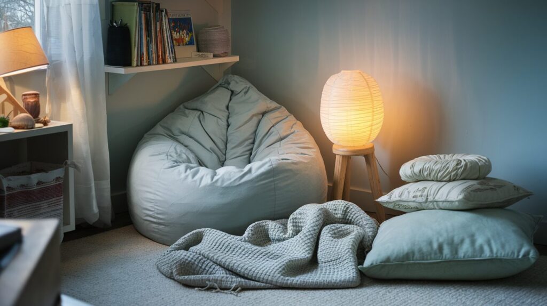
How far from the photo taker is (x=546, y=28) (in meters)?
2.52

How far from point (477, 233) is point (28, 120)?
182 cm

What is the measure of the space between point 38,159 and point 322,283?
4.65 ft

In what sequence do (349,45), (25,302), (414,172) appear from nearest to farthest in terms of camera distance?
(25,302) → (414,172) → (349,45)

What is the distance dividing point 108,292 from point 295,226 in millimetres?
815

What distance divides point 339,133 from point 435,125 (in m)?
0.52

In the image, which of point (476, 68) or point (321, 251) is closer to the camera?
point (321, 251)

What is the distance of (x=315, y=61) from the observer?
3264mm

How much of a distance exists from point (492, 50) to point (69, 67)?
199 cm

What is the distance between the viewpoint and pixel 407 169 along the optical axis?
8.20ft

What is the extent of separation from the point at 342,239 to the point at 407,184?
0.44 metres

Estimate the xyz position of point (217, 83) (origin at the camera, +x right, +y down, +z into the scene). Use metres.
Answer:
(-0.35, -0.43, 3.39)

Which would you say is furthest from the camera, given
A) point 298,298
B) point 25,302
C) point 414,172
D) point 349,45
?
point 349,45

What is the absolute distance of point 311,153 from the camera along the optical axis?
9.23 ft

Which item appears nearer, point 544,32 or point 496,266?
point 496,266

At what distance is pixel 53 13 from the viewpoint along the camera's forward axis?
247 centimetres

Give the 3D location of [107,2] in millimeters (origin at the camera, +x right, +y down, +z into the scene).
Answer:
(-849, -767, 2824)

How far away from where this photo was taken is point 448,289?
2.11 m

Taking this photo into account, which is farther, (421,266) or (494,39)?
(494,39)

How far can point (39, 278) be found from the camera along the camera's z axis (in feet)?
2.36

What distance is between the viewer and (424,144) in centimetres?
295

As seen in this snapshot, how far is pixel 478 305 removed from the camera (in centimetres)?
200

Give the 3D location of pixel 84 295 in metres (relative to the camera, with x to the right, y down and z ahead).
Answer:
(-0.71, 0.54, 2.09)
